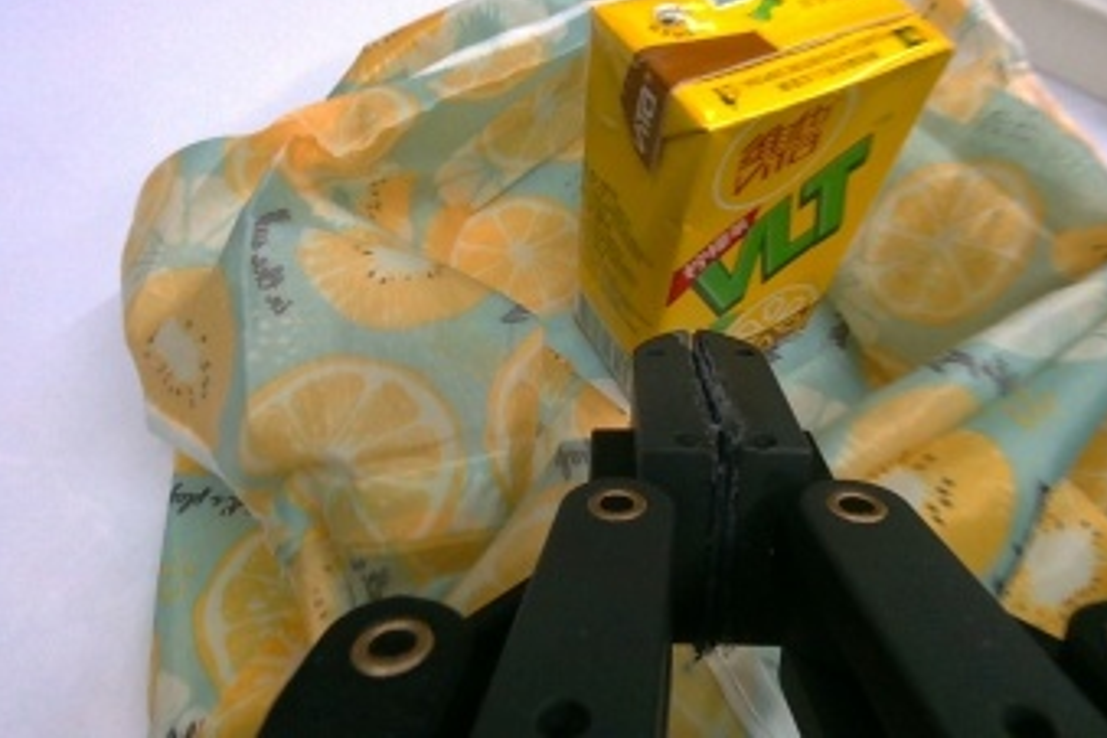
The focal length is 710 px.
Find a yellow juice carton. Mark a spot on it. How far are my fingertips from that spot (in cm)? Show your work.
Where the fingertips would meet: pixel (690, 393), depth ≈ 11.4 cm
Yellow juice carton: pixel (762, 70), depth ≈ 13.7 cm
Ahead = object depth - fingertip depth = 13.7 - 11.4 = 2.3 cm
Right of the fingertips ≈ 1.6 cm
Down from the fingertips ≈ -6.1 cm
Total distance = √(ahead² + right² + down²) = √(2.3² + 1.6² + (-6.1)²) = 6.7 cm
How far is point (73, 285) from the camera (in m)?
0.22
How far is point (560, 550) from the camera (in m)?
0.07
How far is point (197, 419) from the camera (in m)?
0.16
